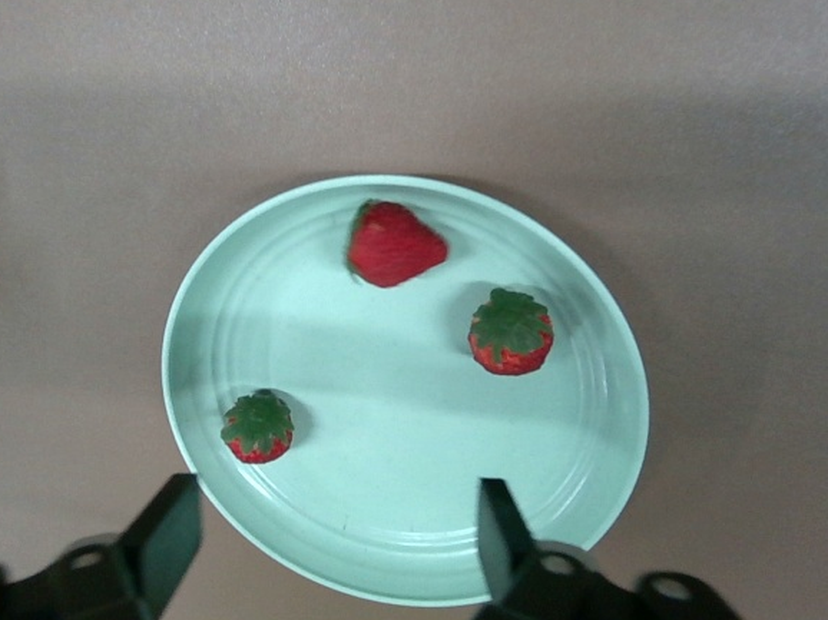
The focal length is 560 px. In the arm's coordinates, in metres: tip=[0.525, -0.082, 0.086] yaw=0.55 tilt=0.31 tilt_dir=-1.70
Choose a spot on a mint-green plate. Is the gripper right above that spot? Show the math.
Mint-green plate: pixel (403, 421)
Where the gripper would land: (389, 383)
Offset right in the image ≈ 0.006 m
Offset up in the image ≈ -0.019 m
Image right, in the arm's axes = (cos(yaw), sin(yaw)) = (cos(0.55), sin(0.55)) = (0.853, 0.523)
Image up, in the arm's axes = (-sin(yaw), cos(yaw)) = (-0.523, 0.853)
Move = offset right · image right + offset up · image up = 0.006 · (0.853, 0.523) + (-0.019) · (-0.523, 0.853) = (0.015, -0.013) m
New position = tip + move = (0.525, -0.082) + (0.015, -0.013) = (0.540, -0.095) m
Distance to move = √(0.015² + (-0.013)²) = 0.01985 m
Lined up (within 0.02 m)? 0.01985 < 0.02, so yes
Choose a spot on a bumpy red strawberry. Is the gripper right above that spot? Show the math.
Bumpy red strawberry: pixel (257, 433)
Where the gripper would land: (389, 383)
Offset right in the image ≈ -0.056 m
Offset up in the image ≈ -0.019 m
Image right, in the arm's axes = (cos(yaw), sin(yaw)) = (cos(0.55), sin(0.55)) = (0.853, 0.523)
Image up, in the arm's axes = (-sin(yaw), cos(yaw)) = (-0.523, 0.853)
Move = offset right · image right + offset up · image up = -0.056 · (0.853, 0.523) + (-0.019) · (-0.523, 0.853) = (-0.038, -0.045) m
New position = tip + move = (0.525, -0.082) + (-0.038, -0.045) = (0.487, -0.127) m
Distance to move = √((-0.038)² + (-0.045)²) = 0.059 m
Lined up (within 0.02 m)? 0.059 ≥ 0.02, so no
